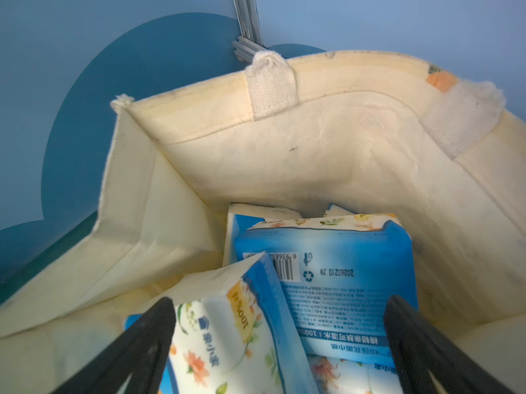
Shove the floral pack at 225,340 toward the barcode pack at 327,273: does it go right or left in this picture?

right

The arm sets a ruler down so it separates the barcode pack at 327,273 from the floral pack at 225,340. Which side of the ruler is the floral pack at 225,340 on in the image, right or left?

left

